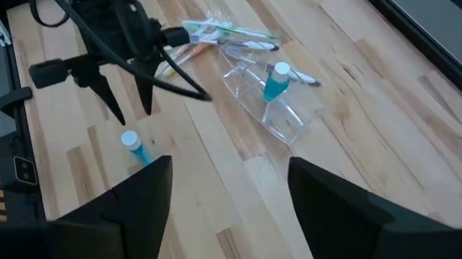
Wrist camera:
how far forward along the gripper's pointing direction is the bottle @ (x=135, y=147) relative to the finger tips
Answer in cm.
24.6 cm
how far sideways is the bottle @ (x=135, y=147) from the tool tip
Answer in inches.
4.2 in left
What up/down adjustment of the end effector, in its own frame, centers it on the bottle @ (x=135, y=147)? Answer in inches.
4.4 in down
